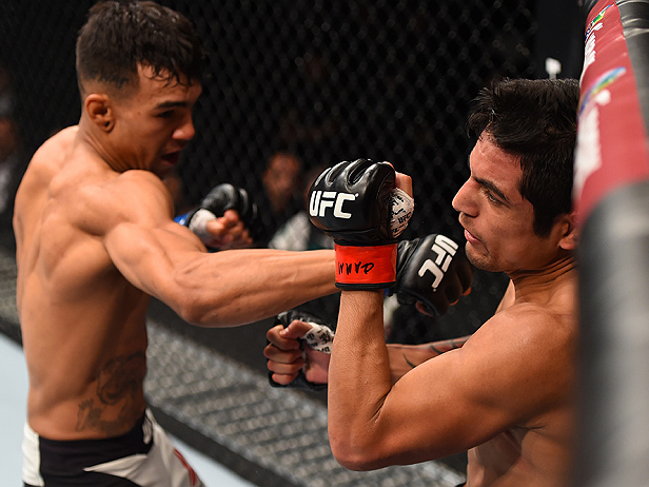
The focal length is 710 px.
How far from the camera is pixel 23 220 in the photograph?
156 cm

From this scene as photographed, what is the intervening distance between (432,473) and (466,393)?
5.54 feet

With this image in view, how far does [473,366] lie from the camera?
89 cm

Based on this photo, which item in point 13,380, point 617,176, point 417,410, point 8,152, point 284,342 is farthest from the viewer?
point 8,152

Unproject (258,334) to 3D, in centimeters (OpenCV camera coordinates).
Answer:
(-32, 45, 348)

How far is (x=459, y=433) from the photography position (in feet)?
2.95

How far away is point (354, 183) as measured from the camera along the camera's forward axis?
38.6 inches

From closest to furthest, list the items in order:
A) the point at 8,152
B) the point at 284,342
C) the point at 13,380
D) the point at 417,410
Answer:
1. the point at 417,410
2. the point at 284,342
3. the point at 13,380
4. the point at 8,152

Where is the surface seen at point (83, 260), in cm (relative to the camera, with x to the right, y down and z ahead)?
(-46, 3, 134)

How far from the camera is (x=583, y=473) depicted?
279 millimetres

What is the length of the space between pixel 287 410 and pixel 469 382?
2.12m

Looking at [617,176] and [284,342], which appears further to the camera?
[284,342]

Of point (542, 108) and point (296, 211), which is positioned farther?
point (296, 211)

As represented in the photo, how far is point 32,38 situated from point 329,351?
4241 mm

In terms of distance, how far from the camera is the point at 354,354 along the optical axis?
94cm

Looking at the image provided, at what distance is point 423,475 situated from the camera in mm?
2447

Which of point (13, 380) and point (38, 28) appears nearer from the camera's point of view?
point (13, 380)

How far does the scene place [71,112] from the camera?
473cm

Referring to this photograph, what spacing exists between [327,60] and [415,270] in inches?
104

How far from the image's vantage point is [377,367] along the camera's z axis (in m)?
0.94

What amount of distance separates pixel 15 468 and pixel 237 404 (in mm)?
879

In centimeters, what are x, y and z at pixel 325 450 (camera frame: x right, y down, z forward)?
(0, 77, 263)

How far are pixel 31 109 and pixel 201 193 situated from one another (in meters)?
1.52
